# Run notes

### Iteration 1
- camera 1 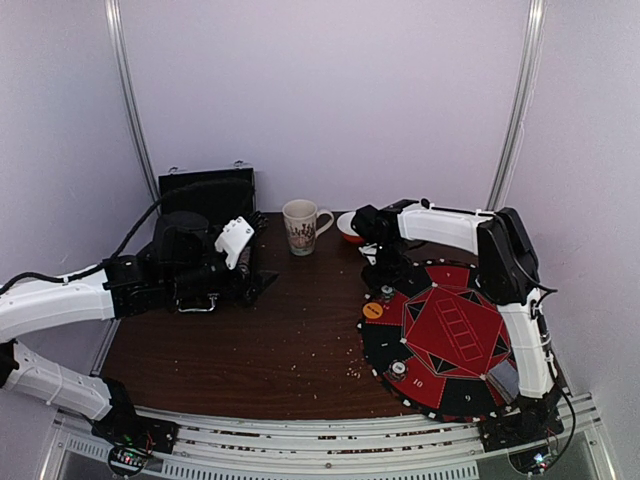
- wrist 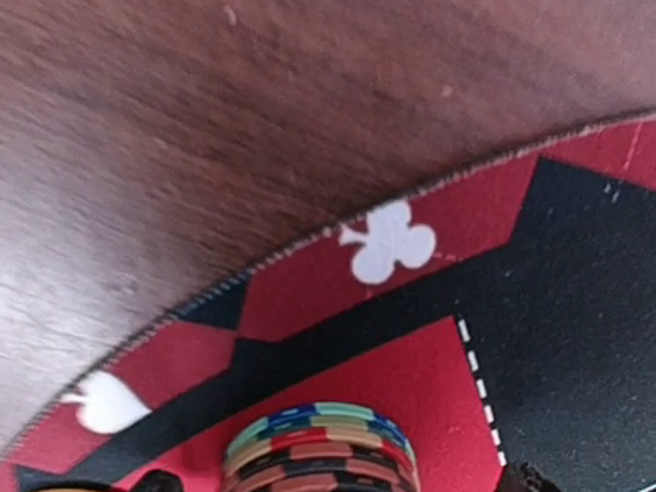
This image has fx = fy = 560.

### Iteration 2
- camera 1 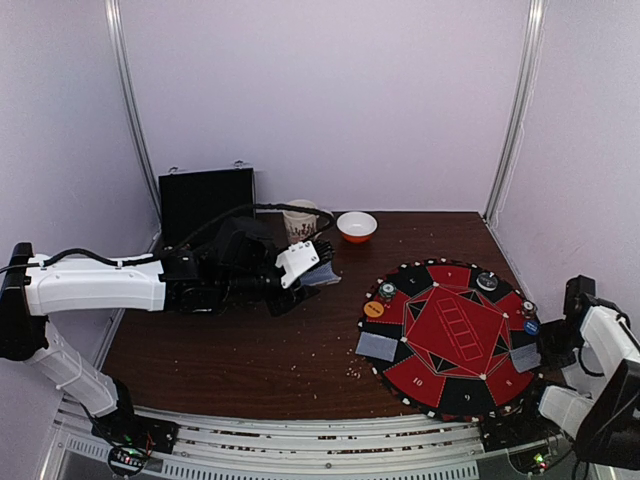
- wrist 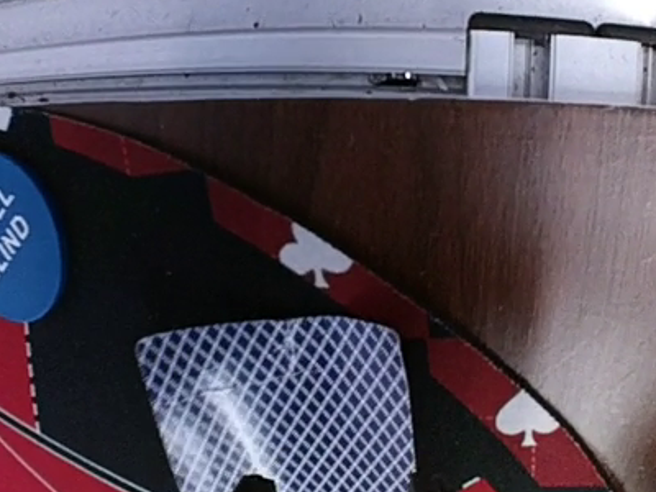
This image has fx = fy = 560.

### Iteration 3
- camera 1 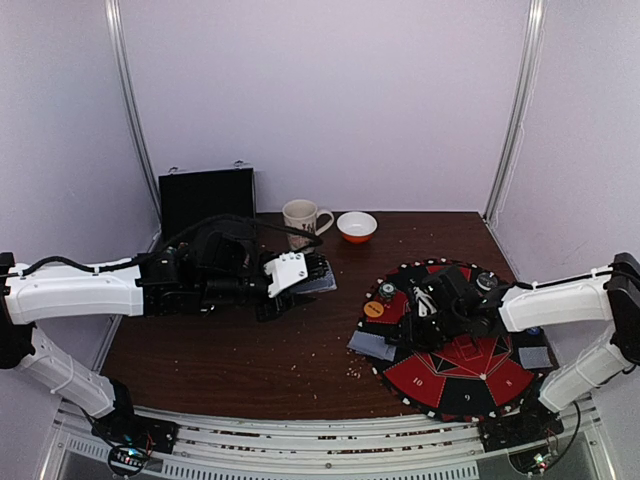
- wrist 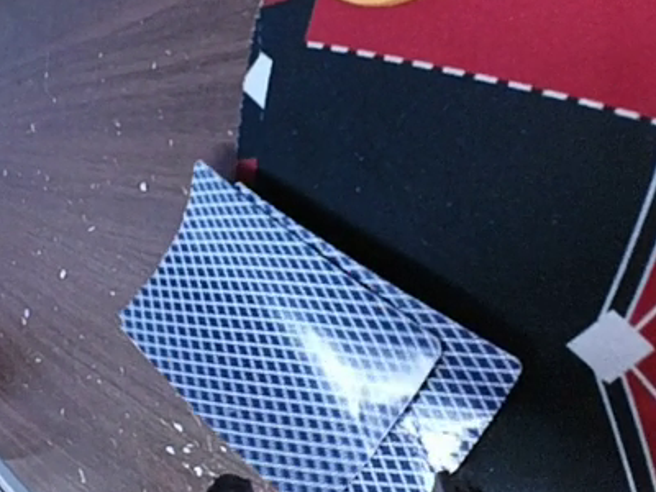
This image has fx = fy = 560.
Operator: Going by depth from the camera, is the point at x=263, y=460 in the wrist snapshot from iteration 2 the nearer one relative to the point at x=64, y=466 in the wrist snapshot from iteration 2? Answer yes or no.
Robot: yes
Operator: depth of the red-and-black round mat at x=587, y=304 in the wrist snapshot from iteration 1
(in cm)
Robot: Roughly 10.5 cm from the viewpoint.
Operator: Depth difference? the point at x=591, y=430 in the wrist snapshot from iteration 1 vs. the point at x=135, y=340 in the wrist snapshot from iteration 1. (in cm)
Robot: The point at x=591, y=430 in the wrist snapshot from iteration 1 sits 2.4 cm further back.
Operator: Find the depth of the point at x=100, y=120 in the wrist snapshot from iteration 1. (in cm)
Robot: The camera is 8.1 cm from the point at x=100, y=120 in the wrist snapshot from iteration 1.
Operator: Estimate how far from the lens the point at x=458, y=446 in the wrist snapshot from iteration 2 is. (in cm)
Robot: It's about 12.1 cm away.
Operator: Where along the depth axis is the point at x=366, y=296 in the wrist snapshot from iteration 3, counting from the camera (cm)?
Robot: It's 12.3 cm away.
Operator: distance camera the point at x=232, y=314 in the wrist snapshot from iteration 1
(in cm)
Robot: The point at x=232, y=314 in the wrist snapshot from iteration 1 sits about 9.4 cm away.
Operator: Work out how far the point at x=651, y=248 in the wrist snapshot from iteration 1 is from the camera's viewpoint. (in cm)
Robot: 10.3 cm.
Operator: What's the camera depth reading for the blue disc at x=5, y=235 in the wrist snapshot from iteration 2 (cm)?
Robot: 13.5 cm.
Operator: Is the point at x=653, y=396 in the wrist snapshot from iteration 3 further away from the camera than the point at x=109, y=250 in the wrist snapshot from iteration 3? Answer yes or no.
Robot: no
